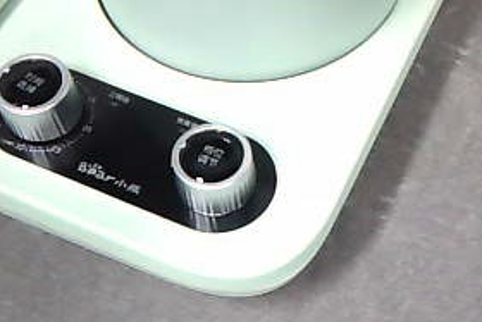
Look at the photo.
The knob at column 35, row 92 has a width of 0.033 meters.
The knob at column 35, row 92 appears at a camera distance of 0.325 meters.
